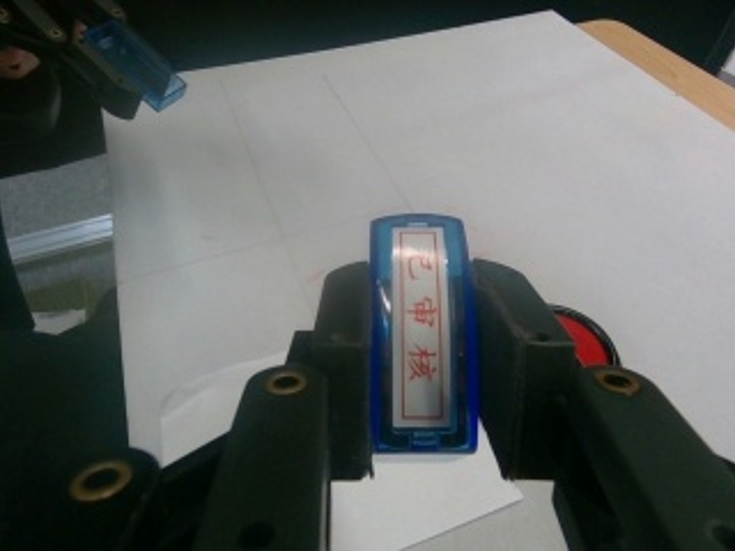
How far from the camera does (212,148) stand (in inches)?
15.87

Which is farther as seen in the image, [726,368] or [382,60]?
[382,60]

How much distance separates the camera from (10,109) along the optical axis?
0.335 m

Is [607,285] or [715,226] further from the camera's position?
[715,226]

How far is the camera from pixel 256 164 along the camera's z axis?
15.35 inches

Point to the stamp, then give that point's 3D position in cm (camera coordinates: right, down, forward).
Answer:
(419, 338), at (0.9, 1.1, 8.8)

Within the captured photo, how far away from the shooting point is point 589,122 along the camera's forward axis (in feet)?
1.394

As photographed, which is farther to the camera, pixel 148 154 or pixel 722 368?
pixel 148 154

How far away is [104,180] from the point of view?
55.42 inches

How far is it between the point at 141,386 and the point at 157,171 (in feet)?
0.614

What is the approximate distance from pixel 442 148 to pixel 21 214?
4.374ft

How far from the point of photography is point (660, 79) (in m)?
0.492

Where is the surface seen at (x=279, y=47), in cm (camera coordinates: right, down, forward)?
(-10.6, -27.5, 60.0)

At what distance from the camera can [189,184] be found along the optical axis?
37.4cm

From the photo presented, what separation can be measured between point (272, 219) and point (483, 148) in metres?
0.180

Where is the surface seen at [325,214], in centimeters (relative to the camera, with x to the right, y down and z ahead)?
(-3.0, -4.3, 35.3)

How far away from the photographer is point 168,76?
0.272 meters

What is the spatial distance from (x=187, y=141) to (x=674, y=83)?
46.7cm
